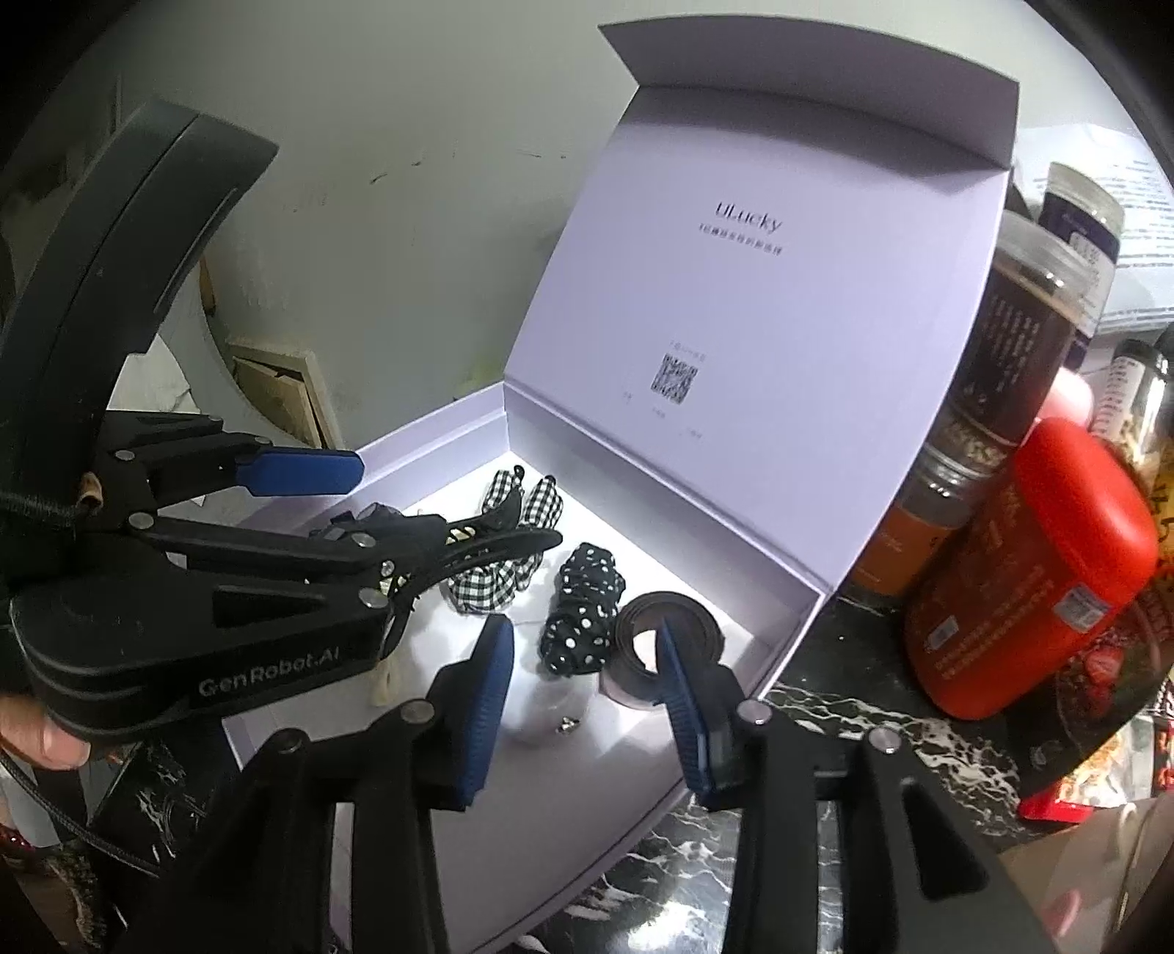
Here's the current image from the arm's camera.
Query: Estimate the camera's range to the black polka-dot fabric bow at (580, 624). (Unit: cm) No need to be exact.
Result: 17 cm
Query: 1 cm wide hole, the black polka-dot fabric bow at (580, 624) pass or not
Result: no
